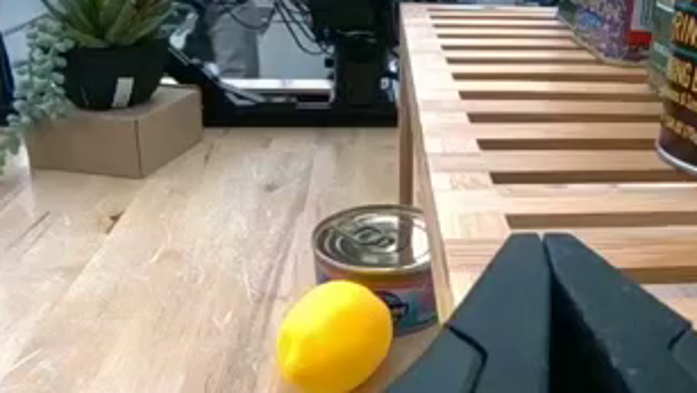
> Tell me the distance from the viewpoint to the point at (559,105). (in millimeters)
Looks like 244 mm.
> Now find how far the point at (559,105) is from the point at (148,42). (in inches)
Just about 18 in.
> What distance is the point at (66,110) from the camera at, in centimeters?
Its depth is about 64 cm.
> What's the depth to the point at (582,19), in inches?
It's roughly 13 in from the lens.
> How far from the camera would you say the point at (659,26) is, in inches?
Roughly 10 in.
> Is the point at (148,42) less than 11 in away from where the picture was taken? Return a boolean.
False
